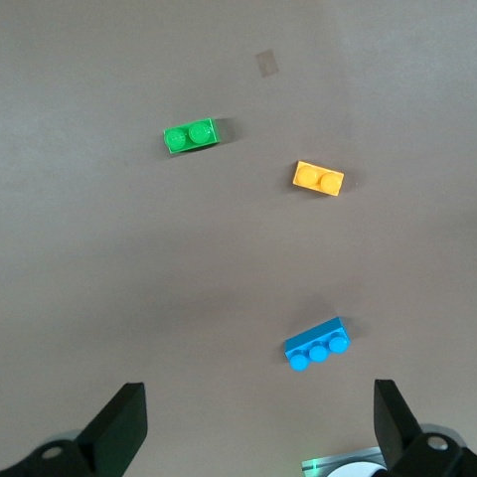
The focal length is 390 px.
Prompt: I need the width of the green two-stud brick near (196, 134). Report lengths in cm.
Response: 3.0 cm

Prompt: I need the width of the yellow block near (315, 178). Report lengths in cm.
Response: 3.1 cm

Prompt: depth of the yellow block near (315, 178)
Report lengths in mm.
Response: 501 mm

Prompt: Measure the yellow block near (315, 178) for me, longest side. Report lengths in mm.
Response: 59 mm

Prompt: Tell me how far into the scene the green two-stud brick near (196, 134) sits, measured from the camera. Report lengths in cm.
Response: 47.3 cm

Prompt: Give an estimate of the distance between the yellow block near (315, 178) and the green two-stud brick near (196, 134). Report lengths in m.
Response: 0.159 m

